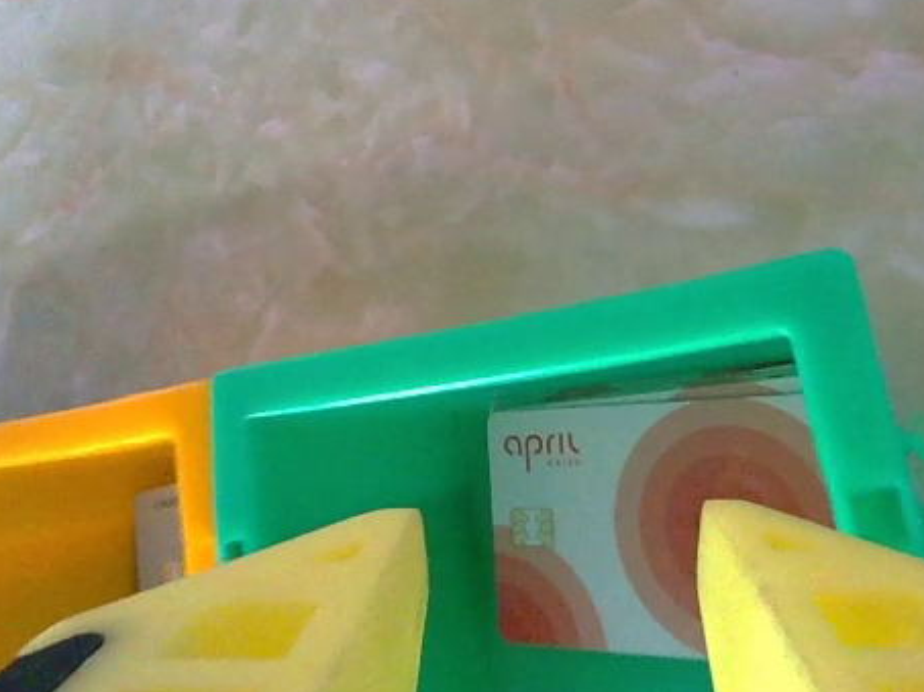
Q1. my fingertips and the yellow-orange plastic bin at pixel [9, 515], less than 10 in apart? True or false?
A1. True

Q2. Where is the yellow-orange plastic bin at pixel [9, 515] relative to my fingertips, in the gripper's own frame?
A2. Left: 6.0 in, then down: 3.6 in, then forward: 3.8 in

